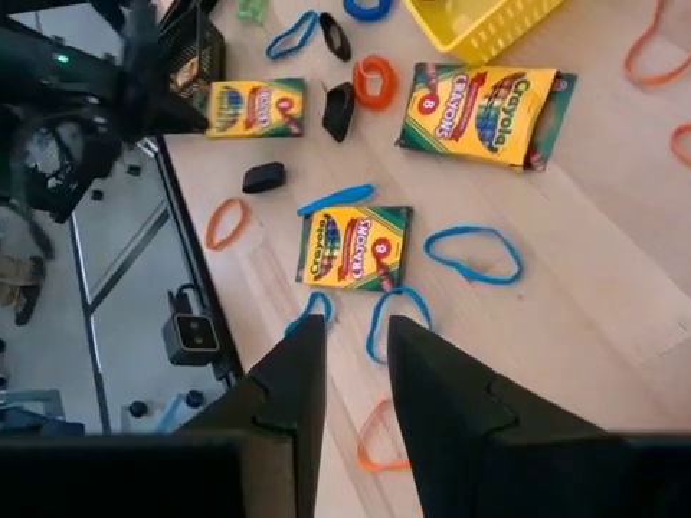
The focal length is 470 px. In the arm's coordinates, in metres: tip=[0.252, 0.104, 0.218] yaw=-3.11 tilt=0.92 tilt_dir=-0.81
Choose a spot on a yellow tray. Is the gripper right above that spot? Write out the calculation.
Yellow tray: at (474, 30)
Where the gripper would land: (591, 367)
Gap right in the image ≈ -0.027 m
Gap up in the image ≈ 0.220 m
Image right, in the arm's axes = (cos(yaw), sin(yaw)) = (cos(-3.11), sin(-3.11)) = (-1.000, -0.032)
Image up, in the arm's axes = (-sin(yaw), cos(yaw)) = (0.032, -1.000)
Move = gap right * image right + gap up * image up = -0.027 * (-1.000, -0.032) + 0.220 * (0.032, -1.000) = (0.034, -0.219) m
New position = tip + move = (0.252, 0.104) + (0.034, -0.219) = (0.286, -0.115) m
Distance to move = sqrt(0.034^2 + (-0.219)^2) = 0.222 m
Lined up (within 0.02 m)? 0.222 >= 0.02, so no
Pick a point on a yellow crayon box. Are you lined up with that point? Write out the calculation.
Yellow crayon box: at (254, 107)
Where the gripper would land: (591, 367)
Gap right in the image ≈ -0.275 m
Gap up in the image ≈ 0.280 m
Image right, in the arm's axes = (cos(yaw), sin(yaw)) = (cos(-3.11), sin(-3.11)) = (-1.000, -0.032)
Image up, in the arm's axes = (-sin(yaw), cos(yaw)) = (0.032, -1.000)
Move = gap right * image right + gap up * image up = -0.275 * (-1.000, -0.032) + 0.280 * (0.032, -1.000) = (0.284, -0.271) m
New position = tip + move = (0.252, 0.104) + (0.284, -0.271) = (0.536, -0.167) m
Distance to move = sqrt(0.284^2 + (-0.271)^2) = 0.393 m
Lined up (within 0.02 m)? 0.393 >= 0.02, so no
